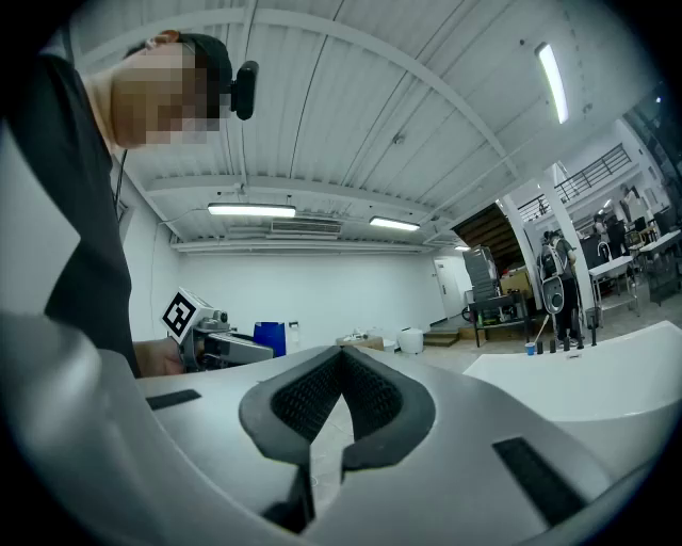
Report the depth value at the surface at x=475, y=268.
3.06 meters
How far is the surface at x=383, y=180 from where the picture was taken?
2.24 meters
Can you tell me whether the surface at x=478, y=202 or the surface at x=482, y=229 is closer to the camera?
The surface at x=478, y=202
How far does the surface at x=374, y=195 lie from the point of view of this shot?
2.45 meters
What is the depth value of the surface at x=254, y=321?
2.79 meters
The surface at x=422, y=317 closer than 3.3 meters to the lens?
No
